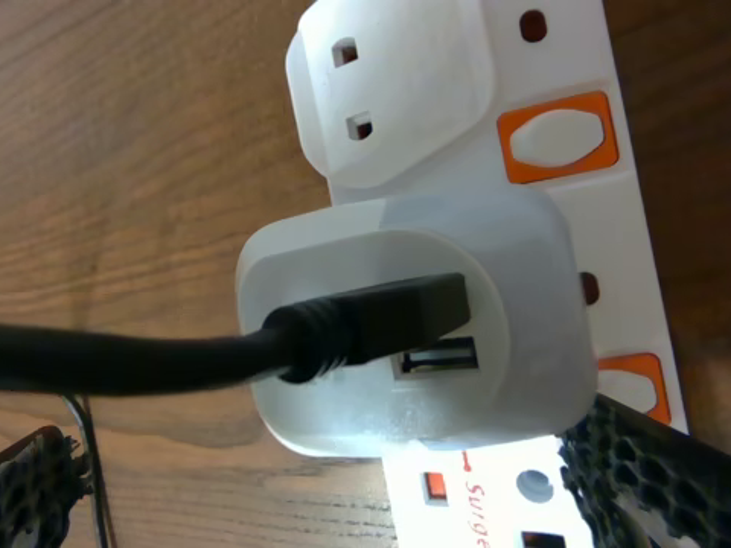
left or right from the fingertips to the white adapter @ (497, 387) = right
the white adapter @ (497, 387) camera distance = 3.1 in
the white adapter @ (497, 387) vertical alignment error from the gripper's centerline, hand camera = up: 0.9 in
